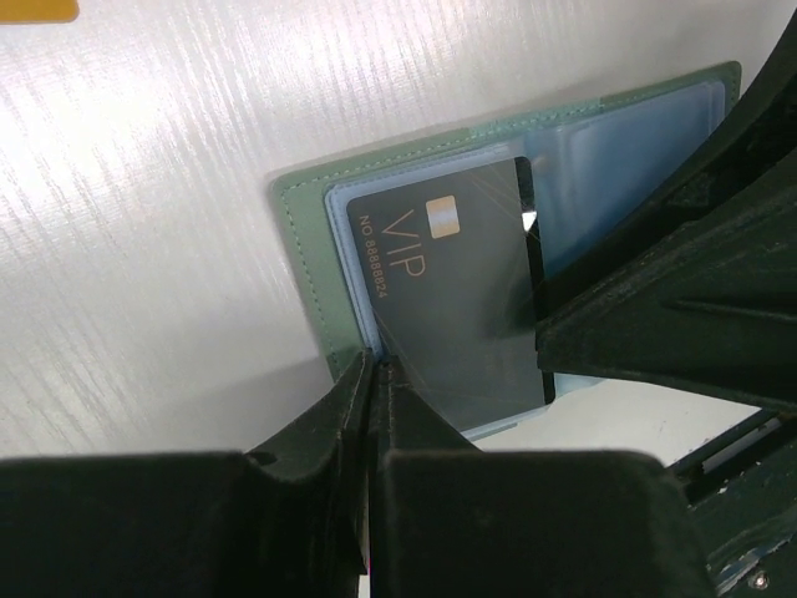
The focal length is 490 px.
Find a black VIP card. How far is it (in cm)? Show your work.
Location: (443, 254)
Opposite edges: (377, 322), (531, 283)
Size in pixels = √((531 − 377)² + (322 − 283)²) = 159 px
Physical size ≈ 5.1 cm
Depth = focal length × physical size ÷ size in pixels = 490 × 5.1 ÷ 159 = 15.7 cm
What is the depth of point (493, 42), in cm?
14.3
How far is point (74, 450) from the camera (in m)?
0.133
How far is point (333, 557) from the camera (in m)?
0.061
